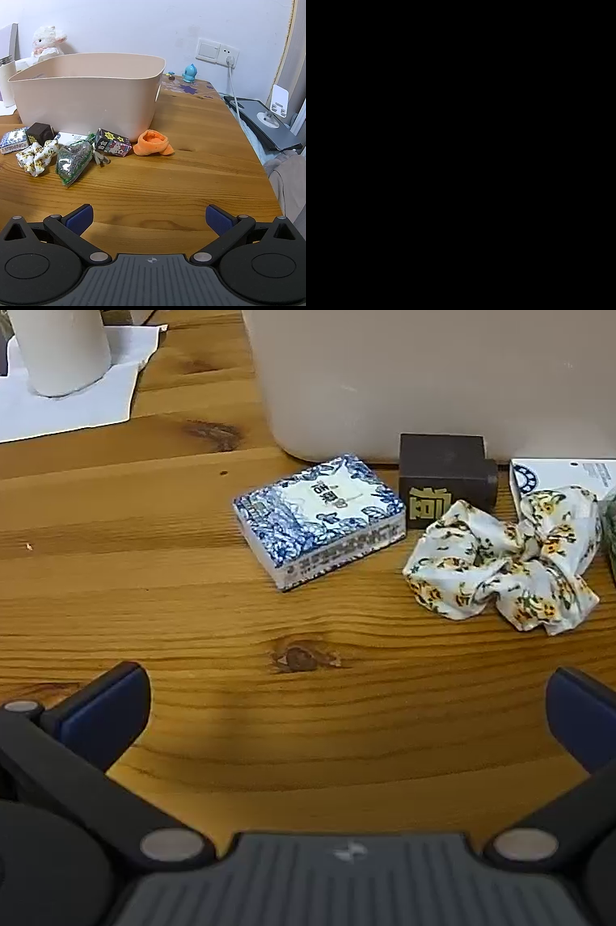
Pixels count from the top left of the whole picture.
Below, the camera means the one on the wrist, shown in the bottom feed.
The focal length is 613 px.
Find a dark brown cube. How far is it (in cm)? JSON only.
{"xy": [442, 479], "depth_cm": 26.7}
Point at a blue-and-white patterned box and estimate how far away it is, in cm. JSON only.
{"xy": [321, 519], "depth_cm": 26.0}
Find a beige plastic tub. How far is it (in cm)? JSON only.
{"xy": [511, 345], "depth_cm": 25.4}
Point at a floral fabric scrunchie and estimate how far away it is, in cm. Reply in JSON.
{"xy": [501, 564], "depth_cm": 23.5}
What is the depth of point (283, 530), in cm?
25.8
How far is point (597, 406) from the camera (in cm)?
27.6
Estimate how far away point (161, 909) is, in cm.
4.9
